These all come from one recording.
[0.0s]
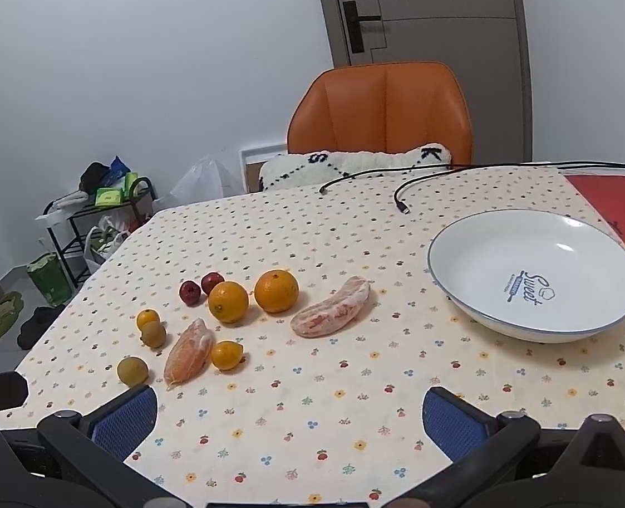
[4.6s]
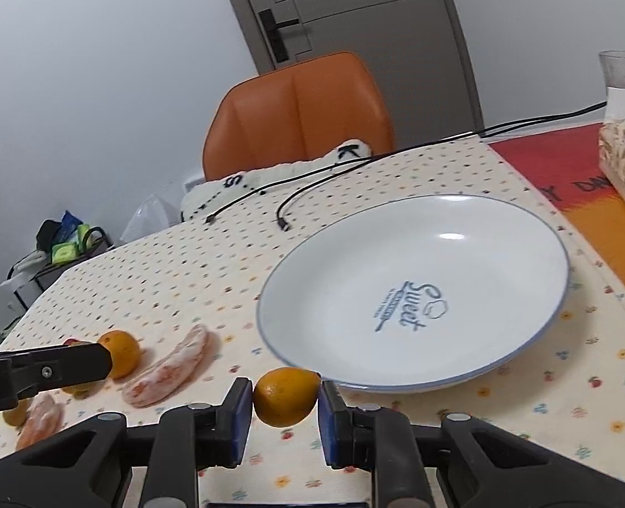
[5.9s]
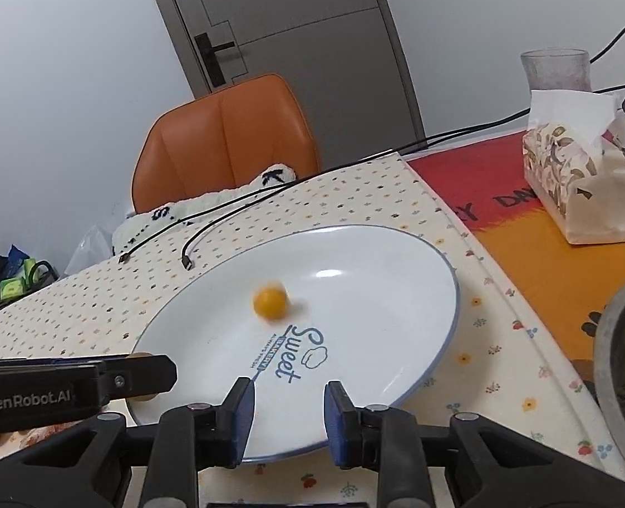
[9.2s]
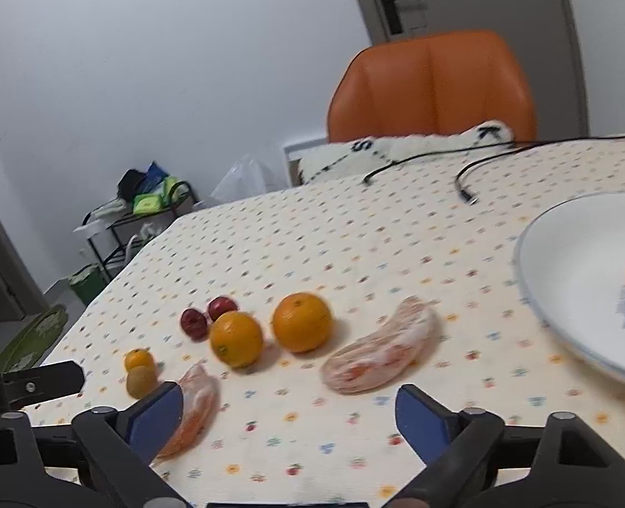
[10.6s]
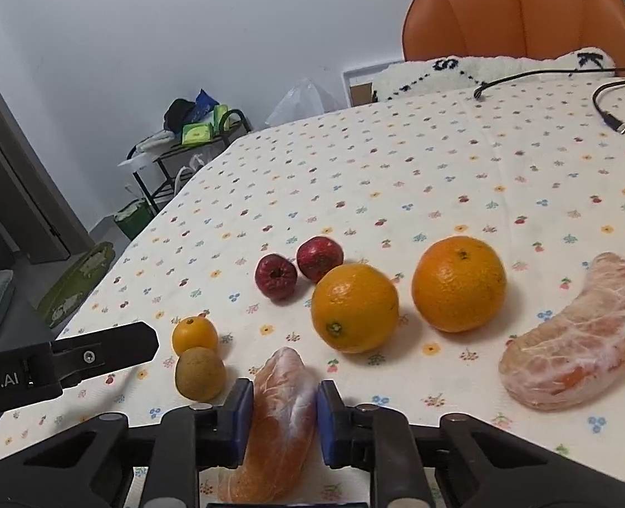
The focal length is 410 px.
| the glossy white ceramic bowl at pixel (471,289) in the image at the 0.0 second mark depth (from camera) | 0.4 m |
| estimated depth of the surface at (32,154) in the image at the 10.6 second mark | 2.1 m |
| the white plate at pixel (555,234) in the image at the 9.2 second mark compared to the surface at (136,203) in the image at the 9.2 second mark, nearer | the white plate at pixel (555,234) in the image at the 9.2 second mark |
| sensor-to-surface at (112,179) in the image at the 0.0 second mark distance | 1.9 m |
